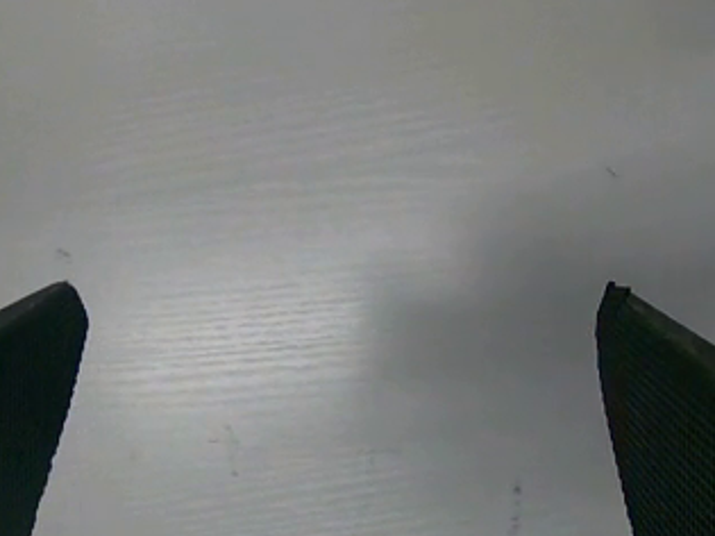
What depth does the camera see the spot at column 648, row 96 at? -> I'd estimate 13 inches.
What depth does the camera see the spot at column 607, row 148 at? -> I'd estimate 13 inches.
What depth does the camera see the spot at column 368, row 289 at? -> I'd estimate 13 inches.
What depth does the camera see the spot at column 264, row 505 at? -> I'd estimate 14 inches.
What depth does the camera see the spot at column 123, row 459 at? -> I'd estimate 14 inches.
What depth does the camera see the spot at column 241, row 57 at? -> I'd estimate 14 inches.
